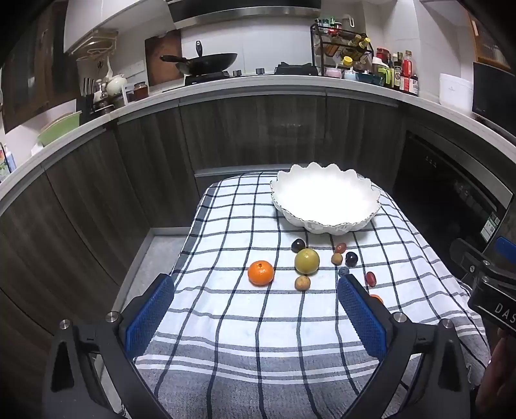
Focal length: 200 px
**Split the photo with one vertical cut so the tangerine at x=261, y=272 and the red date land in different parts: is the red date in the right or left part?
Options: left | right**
right

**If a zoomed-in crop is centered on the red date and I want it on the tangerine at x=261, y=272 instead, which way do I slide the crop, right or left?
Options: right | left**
left

